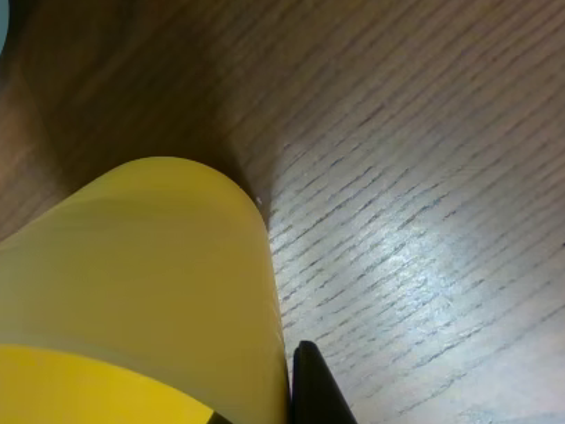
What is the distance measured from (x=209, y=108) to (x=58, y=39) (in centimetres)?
4.1

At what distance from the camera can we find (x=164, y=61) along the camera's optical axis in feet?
0.37

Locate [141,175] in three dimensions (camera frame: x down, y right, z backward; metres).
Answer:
(-0.010, -0.037, -0.117)

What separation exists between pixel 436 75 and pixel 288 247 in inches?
2.56

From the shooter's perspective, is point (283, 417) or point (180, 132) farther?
point (180, 132)

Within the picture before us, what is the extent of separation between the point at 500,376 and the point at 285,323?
0.09 m

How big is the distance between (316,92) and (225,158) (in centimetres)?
3.1

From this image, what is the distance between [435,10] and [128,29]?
0.07 meters

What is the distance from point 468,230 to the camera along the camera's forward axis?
0.14 meters

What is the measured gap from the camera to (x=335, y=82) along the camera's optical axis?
0.12 metres

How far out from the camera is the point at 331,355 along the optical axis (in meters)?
0.17

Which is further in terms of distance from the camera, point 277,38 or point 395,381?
point 395,381

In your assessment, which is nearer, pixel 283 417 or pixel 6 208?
pixel 283 417

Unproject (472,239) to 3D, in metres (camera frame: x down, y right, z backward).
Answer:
(0.008, 0.060, -0.141)

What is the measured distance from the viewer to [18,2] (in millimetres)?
107

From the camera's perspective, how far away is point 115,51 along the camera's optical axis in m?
0.11

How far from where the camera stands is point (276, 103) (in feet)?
0.39

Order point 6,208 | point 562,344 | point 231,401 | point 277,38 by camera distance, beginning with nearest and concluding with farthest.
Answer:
point 231,401 → point 277,38 → point 6,208 → point 562,344

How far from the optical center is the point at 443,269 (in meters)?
0.15

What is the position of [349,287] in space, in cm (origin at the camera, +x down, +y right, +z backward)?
(2.5, 2.2, -15.0)

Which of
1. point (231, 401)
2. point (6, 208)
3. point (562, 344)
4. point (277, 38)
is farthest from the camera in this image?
point (562, 344)

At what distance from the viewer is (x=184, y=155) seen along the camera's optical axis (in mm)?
126

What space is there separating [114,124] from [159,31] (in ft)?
0.09
